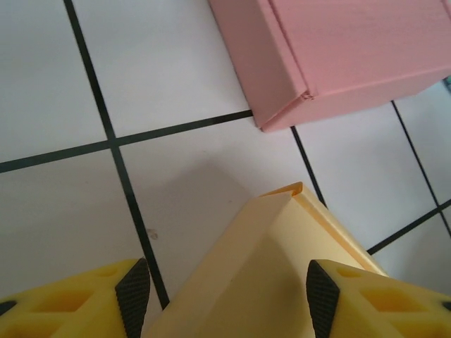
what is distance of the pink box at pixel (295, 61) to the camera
It's about 12.4 centimeters away.
